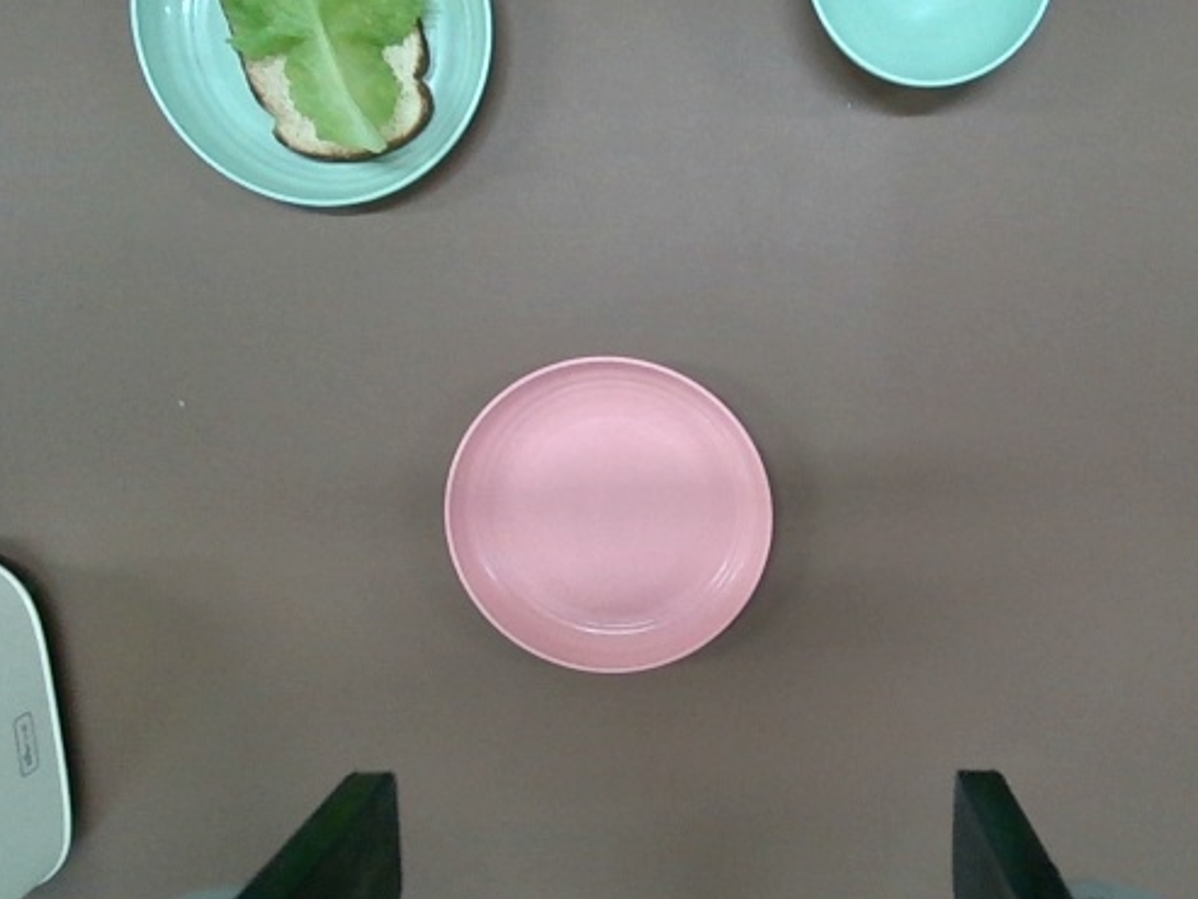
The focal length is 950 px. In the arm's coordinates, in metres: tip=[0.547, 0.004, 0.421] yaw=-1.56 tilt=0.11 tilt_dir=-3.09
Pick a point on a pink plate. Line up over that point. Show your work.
Pink plate: at (606, 516)
Where the gripper would land: (718, 406)
Error right in the image: about -0.072 m
Error up in the image: about -0.072 m
Image right, in the arm's axes = (cos(yaw), sin(yaw)) = (cos(-1.56), sin(-1.56)) = (0.011, -1.000)
Image up, in the arm's axes = (-sin(yaw), cos(yaw)) = (1.000, 0.011)
Move = error right * image right + error up * image up = -0.072 * (0.011, -1.000) + (-0.072) * (1.000, 0.011) = (-0.073, 0.071) m
New position = tip + move = (0.547, 0.004) + (-0.073, 0.071) = (0.474, 0.075) m
Distance to move = sqrt((-0.073)^2 + 0.071^2) = 0.102 m
Lined up before moving (within 0.02 m)? 0.102 >= 0.02, so no
